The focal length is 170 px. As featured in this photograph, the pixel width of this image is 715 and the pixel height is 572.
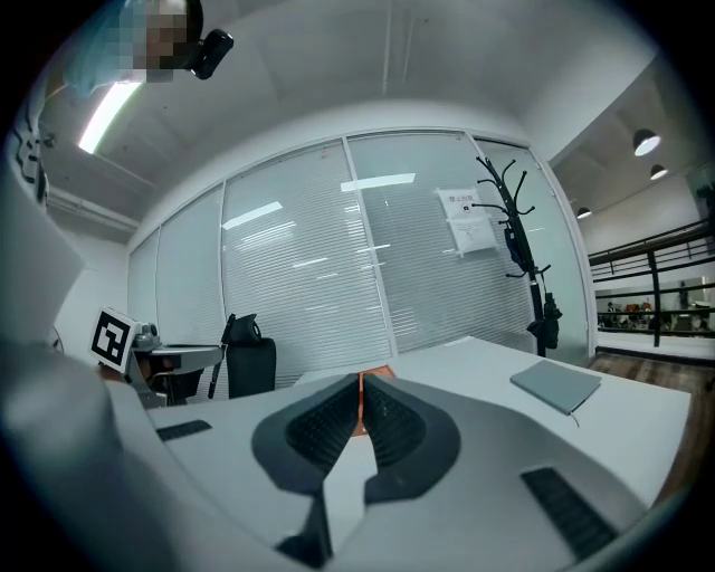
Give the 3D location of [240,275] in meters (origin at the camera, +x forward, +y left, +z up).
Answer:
(1.023, 0.818, 0.093)

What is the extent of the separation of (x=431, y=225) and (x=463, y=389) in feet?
3.027

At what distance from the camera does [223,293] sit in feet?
3.344

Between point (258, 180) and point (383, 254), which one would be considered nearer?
point (383, 254)

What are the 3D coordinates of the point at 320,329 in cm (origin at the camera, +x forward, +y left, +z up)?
(96.4, 23.2, -23.7)

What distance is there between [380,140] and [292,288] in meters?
1.318

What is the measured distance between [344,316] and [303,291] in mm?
295

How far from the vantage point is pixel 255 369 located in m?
0.751

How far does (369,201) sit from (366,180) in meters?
0.179

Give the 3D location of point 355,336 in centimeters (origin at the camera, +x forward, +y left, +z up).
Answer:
(95.2, 2.1, -27.8)

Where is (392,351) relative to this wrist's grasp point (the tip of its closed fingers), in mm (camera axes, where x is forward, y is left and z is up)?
(817, -197, -306)

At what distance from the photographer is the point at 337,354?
0.946 metres

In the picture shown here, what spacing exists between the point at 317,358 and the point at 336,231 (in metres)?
0.778

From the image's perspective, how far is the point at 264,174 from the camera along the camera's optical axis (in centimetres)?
109.8

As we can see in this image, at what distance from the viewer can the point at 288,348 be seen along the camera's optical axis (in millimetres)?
961

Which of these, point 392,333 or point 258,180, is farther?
point 258,180

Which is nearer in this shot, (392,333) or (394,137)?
(392,333)

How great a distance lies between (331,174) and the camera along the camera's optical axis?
1.060 metres

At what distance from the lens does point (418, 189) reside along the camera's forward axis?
3.341ft

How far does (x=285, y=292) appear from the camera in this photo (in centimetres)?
99.5

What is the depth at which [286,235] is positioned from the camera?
102.9cm

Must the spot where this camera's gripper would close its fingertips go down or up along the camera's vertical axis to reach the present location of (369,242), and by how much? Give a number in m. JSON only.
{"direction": "up", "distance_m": 0.329}

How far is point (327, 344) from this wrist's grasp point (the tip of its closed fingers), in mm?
908

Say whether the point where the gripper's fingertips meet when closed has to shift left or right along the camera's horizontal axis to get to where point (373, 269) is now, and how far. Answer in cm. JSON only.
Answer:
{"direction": "right", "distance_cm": 9.1}

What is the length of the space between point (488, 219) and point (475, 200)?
164 millimetres
